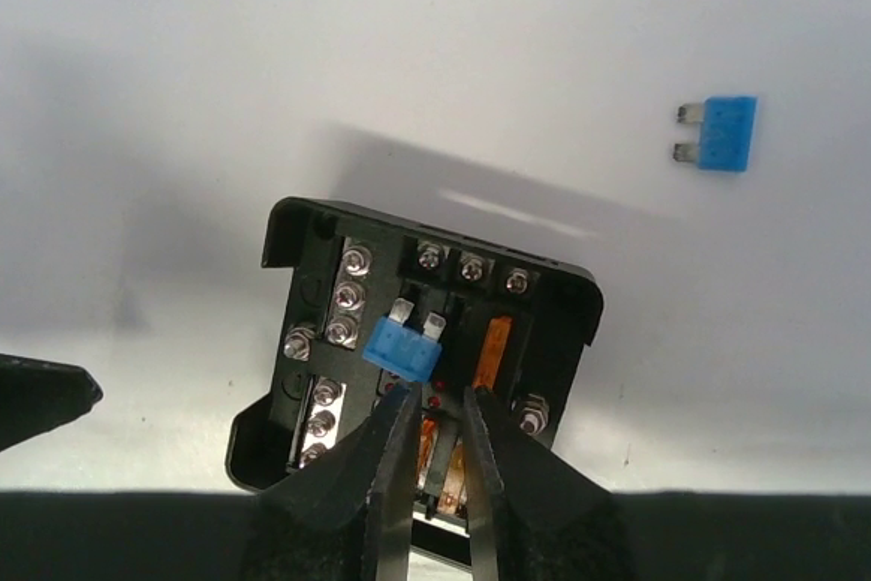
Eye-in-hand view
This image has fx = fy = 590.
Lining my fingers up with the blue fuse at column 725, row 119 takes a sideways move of 3in to the right.
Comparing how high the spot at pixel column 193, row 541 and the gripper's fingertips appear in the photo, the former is lower.
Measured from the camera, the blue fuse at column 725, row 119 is 6in away.
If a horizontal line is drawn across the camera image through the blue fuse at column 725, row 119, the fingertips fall below it.
